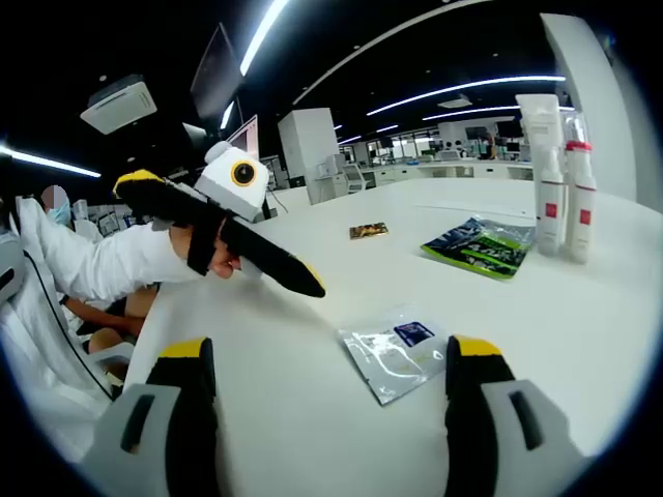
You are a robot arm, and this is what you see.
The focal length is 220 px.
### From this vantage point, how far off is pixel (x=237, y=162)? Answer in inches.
8.0 inches

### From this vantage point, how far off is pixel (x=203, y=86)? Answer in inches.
28.2 inches

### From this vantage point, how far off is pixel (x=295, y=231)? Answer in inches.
18.6 inches

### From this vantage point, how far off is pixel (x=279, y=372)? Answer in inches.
4.9 inches

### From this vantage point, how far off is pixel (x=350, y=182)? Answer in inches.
141.1 inches

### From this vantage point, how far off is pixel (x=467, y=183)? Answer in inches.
25.9 inches

